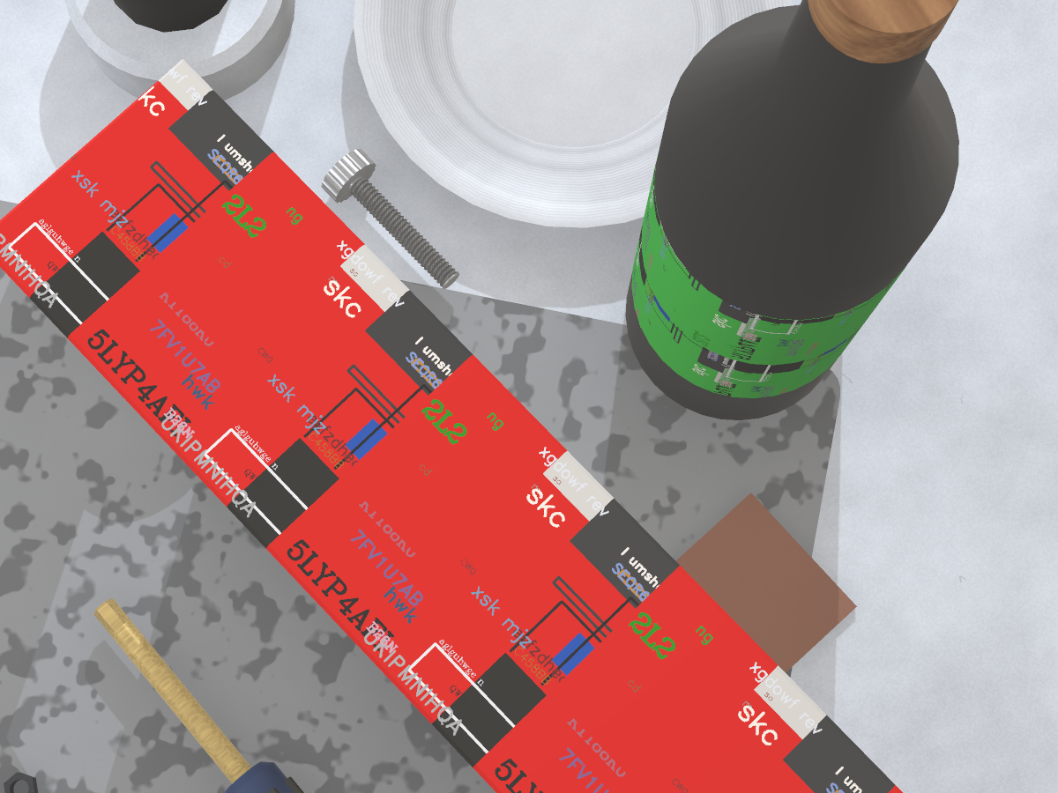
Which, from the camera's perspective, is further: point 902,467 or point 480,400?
point 902,467

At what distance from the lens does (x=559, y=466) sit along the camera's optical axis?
0.393 metres

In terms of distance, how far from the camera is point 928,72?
49.6cm

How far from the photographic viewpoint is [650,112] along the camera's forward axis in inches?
27.87

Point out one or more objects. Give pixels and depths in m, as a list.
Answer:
- bolt [358, 186]: 0.693 m

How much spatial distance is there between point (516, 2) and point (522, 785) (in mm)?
398

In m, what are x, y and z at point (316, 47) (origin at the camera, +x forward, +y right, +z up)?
(0.716, -0.076, 0.125)

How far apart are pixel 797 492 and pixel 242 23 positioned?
24.7 centimetres

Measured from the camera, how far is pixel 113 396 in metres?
0.691

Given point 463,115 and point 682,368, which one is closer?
point 682,368

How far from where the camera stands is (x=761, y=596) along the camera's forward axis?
676mm

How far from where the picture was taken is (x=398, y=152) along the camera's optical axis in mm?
709

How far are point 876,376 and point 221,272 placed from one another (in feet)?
1.136

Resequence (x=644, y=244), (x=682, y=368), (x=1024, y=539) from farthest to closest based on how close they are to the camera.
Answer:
(x=1024, y=539) → (x=682, y=368) → (x=644, y=244)

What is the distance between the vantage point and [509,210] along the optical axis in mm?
686

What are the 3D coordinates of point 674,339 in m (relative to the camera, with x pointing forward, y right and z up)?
(0.618, 0.045, 0.018)

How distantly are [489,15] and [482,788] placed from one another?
0.270 metres

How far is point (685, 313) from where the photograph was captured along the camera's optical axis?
58.3 cm
